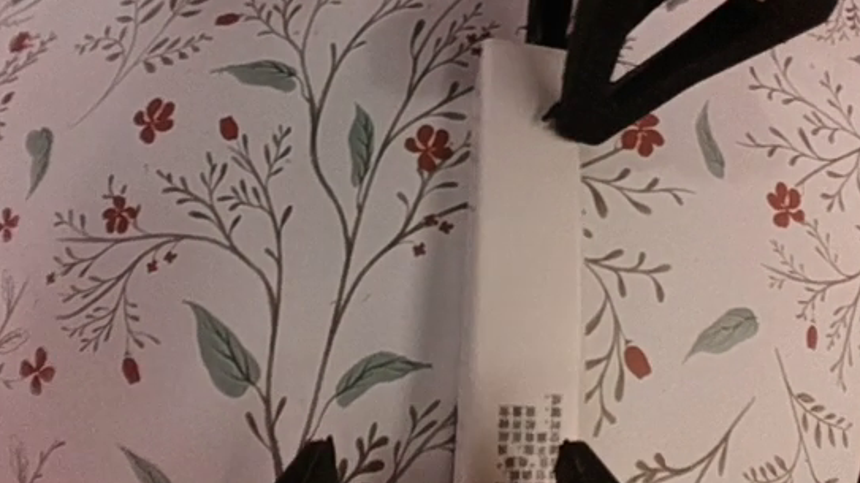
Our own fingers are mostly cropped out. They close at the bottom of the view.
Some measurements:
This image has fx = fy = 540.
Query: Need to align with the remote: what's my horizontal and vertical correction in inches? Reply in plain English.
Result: The horizontal and vertical correction to target the remote is 0.7 inches right and 0.4 inches up.
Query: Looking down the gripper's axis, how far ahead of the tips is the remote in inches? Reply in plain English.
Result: The gripper's remaining advance to be level with the remote is 1.6 inches.
